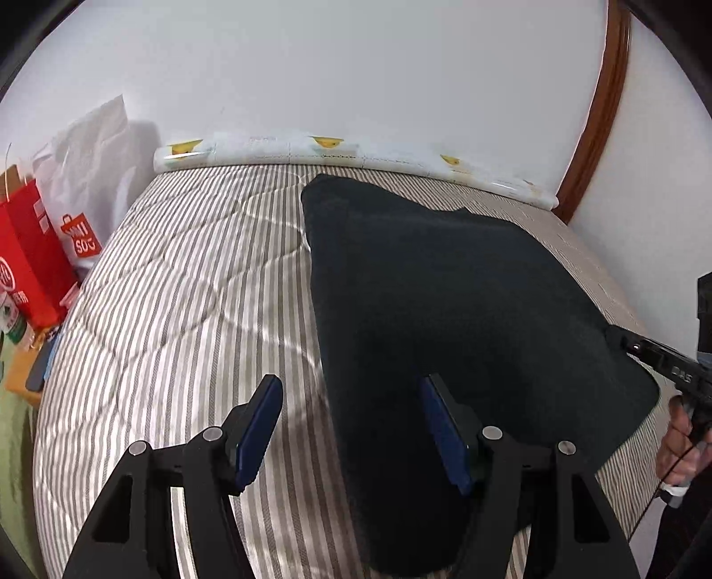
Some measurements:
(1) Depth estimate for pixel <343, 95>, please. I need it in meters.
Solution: 0.378 meters
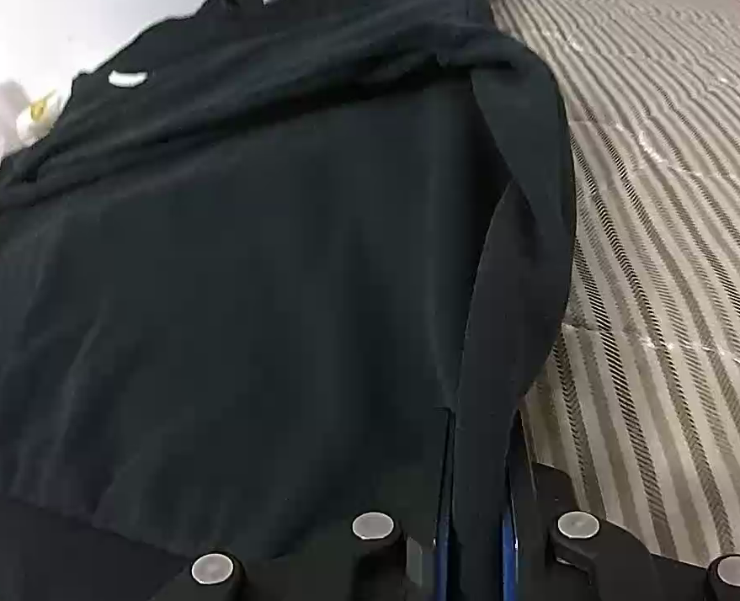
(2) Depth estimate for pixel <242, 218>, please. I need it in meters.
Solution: 0.226 meters
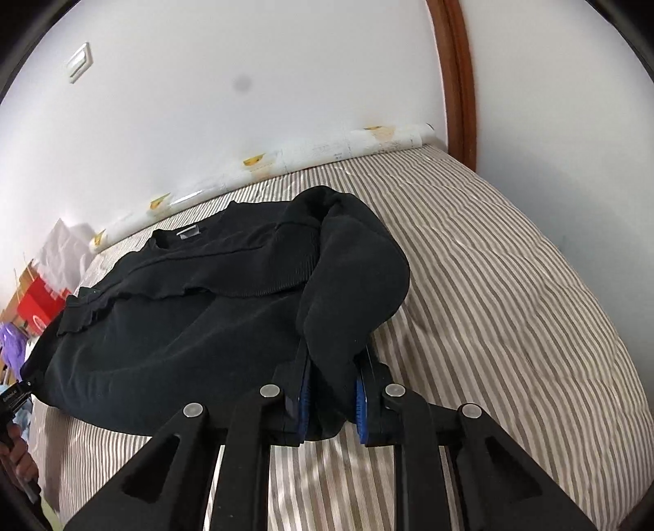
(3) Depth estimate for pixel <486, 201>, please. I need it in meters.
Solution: 0.285 meters
